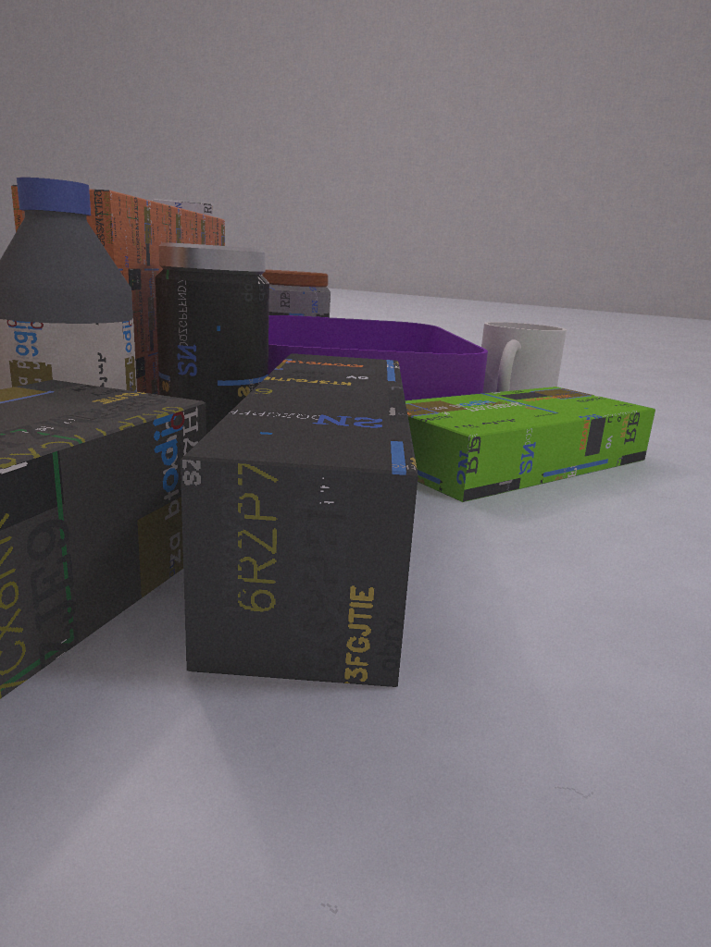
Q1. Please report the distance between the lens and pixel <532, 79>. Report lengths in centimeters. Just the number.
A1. 250.8

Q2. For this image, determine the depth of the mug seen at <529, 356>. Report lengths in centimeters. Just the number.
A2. 52.5

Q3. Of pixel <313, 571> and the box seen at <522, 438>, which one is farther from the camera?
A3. box seen at <522, 438>

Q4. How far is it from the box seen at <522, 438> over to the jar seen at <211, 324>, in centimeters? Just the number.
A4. 19.2

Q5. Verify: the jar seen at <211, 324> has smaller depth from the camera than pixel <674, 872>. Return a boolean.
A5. False

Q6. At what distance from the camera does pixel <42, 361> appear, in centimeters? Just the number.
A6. 28.2

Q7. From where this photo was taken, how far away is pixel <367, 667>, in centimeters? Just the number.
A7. 18.8

